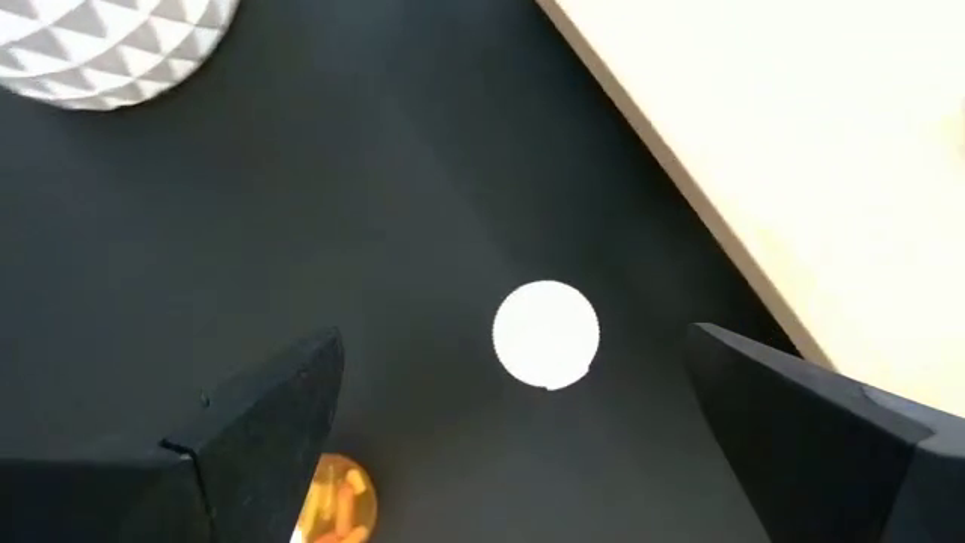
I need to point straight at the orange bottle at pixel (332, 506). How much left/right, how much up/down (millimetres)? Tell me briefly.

62 mm to the left and 82 mm down, then it's aligned.

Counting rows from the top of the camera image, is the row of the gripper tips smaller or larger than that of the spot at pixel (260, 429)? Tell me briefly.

The row number is smaller for the gripper tips.

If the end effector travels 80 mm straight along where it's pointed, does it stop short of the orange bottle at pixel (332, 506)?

No.

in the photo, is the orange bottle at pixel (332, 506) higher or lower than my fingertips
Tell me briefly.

The orange bottle at pixel (332, 506) is lower in the photo.

